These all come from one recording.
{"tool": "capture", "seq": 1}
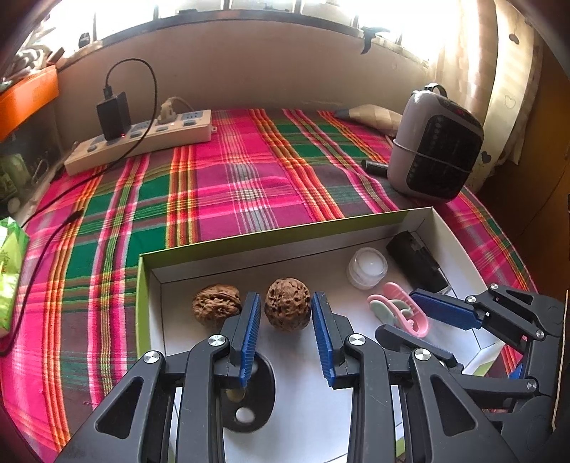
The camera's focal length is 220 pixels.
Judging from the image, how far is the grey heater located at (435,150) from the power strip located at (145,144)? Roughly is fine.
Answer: roughly 36 cm
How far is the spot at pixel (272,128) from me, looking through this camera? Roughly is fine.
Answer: roughly 31 cm
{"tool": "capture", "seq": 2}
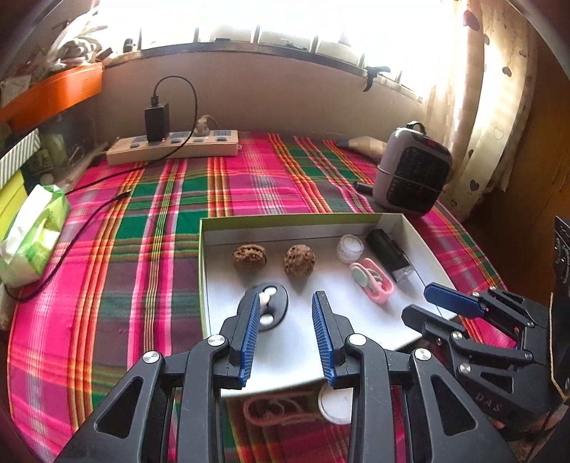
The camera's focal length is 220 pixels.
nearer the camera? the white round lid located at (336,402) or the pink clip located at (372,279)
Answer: the white round lid
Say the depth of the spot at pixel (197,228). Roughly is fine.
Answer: roughly 22 cm
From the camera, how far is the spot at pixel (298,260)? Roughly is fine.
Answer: roughly 18 cm
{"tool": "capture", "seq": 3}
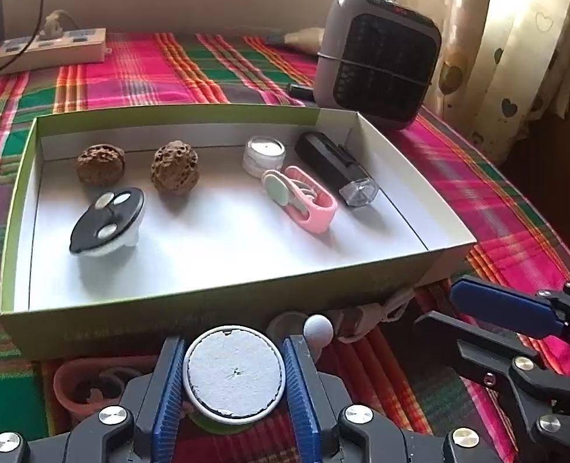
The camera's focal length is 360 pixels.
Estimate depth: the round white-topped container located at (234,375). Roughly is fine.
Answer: roughly 10 cm
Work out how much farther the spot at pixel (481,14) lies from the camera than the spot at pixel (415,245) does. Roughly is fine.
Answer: roughly 19 cm
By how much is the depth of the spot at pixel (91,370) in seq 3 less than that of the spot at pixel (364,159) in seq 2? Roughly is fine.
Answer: 36 cm
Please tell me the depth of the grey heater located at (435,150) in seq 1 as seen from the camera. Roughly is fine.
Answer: roughly 18 cm
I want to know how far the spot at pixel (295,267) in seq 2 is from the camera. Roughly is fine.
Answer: roughly 18 cm
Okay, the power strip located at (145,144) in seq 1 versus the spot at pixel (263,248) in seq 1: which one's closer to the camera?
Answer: the spot at pixel (263,248) in seq 1
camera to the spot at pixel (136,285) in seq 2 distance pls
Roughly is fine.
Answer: roughly 16 cm
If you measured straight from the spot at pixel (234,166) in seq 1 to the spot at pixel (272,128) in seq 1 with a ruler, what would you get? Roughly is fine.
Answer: roughly 13 cm
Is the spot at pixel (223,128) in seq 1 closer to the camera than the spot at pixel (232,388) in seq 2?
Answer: no
